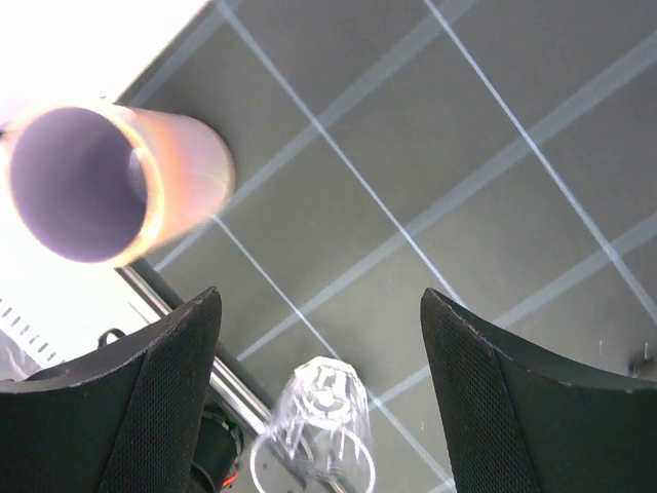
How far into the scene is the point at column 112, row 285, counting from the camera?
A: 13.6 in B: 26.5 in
A: 13.6 in
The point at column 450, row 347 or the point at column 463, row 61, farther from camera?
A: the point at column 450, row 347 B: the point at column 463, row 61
B: the point at column 463, row 61
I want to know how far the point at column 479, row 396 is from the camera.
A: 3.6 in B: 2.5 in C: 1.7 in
A: 3.6 in
